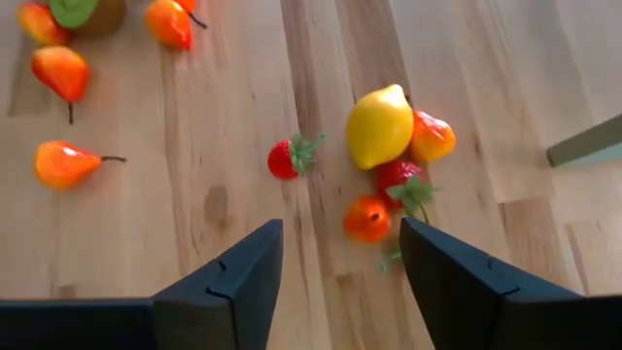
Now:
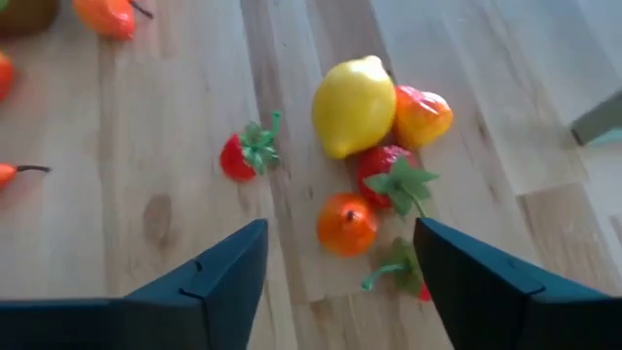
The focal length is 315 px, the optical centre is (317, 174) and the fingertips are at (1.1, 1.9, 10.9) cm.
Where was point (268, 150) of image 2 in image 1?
[308, 156]
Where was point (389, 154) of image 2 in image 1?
[405, 170]
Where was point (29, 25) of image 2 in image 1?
[100, 31]
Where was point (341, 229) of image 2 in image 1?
[365, 225]
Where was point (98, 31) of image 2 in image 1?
[163, 41]
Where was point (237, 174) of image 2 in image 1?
[283, 175]
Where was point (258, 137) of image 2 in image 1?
[300, 146]
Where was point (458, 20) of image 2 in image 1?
[468, 52]
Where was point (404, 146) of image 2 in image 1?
[416, 161]
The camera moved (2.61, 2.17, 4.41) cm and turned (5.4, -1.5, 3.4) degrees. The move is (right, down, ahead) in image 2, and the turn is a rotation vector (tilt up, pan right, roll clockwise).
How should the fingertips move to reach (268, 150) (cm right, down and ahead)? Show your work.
In image 1: (308, 156)
Lens distortion: small
Corrected for the turn = (308, 156) rotated by (-5.4, 1.5, -3.4) degrees = (316, 186)
Disparity in x = 316 - 268 = 48 px
Pixels from centre = 316 - 317 = -1 px
Depth = (focal length * move right - pixels from centre * move ahead) / disparity = (315 * 2.61 - (-1) * 4.41) / 48 = (822.15 - (-4.41)) / 48 = 826.56 / 48 = 17.2 cm
Right of the camera = (x - centre x) * depth / focal length = (268 - 317) * 17.2 / 315 = -2.7 cm
Down from the camera = (y - centre y) * depth / focal length = (150 - 174) * 17.2 / 315 = -1.3 cm
Offset = (right, down, depth) - fingertips = (-2.7, -1.3, 17.2) - (1.1, 1.9, 10.9) = (-3.8, -3.2, 6.3) cm
Would the fingertips close on that exact spot? no
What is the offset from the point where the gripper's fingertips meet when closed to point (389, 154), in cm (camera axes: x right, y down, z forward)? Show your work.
In image 1: (405, 170)
Lens distortion: small
Corrected for the turn = (405, 170) rotated by (-5.4, 1.5, -3.4) degrees = (415, 194)
Disparity in y = 194 - 154 = 40 px
Pixels from centre = 194 - 174 = 20 px
Depth = (focal length * move down - pixels from centre * move ahead) / disparity = (315 * 2.17 - 20 * 4.41) / 40 = (683.55 - 88.2) / 40 = 595.35 / 40 = 14.9 cm
Right of the camera = (x - centre x) * depth / focal length = (389 - 317) * 14.9 / 315 = 3.4 cm
Down from the camera = (y - centre y) * depth / focal length = (154 - 174) * 14.9 / 315 = -0.9 cm
Offset = (right, down, depth) - fingertips = (3.4, -0.9, 14.9) - (1.1, 1.9, 10.9) = (2.3, -2.8, 4.0) cm
Would the fingertips close on that exact spot? no
